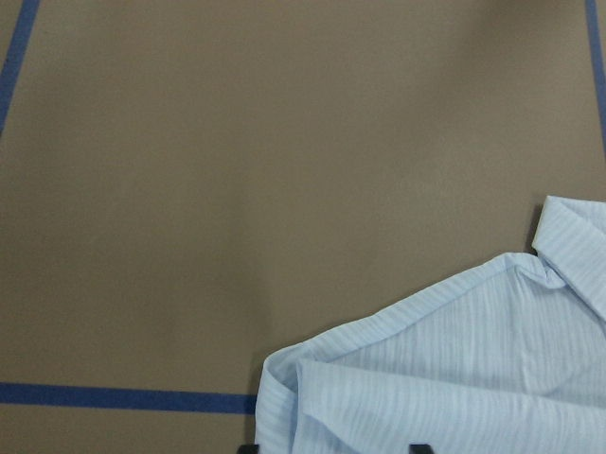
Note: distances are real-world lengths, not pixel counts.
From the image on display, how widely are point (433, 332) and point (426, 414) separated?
0.150 feet

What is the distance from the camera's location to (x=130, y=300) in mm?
235

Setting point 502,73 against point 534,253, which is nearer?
point 534,253

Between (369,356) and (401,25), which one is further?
(401,25)

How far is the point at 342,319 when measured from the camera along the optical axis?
250 millimetres

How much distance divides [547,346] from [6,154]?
33.2cm

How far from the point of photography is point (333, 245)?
0.853ft

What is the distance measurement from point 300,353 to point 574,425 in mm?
161

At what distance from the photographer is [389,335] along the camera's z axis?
250 millimetres

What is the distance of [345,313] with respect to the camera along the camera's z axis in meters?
0.251

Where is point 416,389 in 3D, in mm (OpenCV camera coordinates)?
(59, 84, 233)

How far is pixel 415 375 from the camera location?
24.6 centimetres

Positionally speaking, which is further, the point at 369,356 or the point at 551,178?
the point at 551,178

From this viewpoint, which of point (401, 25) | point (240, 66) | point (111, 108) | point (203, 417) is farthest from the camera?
point (401, 25)

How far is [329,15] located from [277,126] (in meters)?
0.094

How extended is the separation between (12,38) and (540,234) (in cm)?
34.9

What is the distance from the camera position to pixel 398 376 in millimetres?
234

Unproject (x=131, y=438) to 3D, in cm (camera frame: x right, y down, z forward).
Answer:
(-8.5, 10.4, 21.8)

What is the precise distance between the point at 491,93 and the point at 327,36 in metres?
0.121

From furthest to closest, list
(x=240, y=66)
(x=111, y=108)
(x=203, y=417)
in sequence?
1. (x=240, y=66)
2. (x=111, y=108)
3. (x=203, y=417)

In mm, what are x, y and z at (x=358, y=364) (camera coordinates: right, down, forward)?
(30, 74, 243)

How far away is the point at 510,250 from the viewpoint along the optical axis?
0.908 feet

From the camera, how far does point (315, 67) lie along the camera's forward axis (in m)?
0.291
